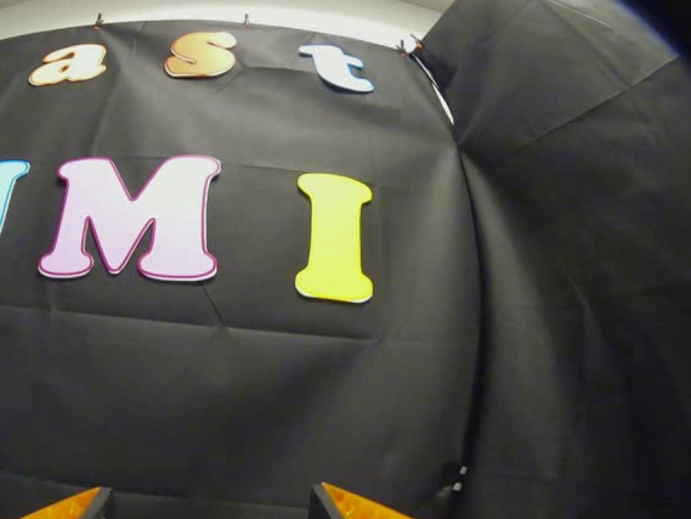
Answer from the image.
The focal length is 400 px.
As seen in the photo, which lies farther from the camera: the surface at <326, 464> or the surface at <305, 134>?
The surface at <305, 134>
The surface at <62, 56> or the surface at <141, 227>, which one's closer?
The surface at <141, 227>
Estimate the distance that separates the surface at <326, 464> and the surface at <141, 227>. [centimetres]
About 64.8 cm
Determine the distance from the surface at <305, 134> to the surface at <43, 378>. [centimetres]
About 88.4 cm
distance camera the surface at <84, 164>
[centimetres]
About 73.3 cm
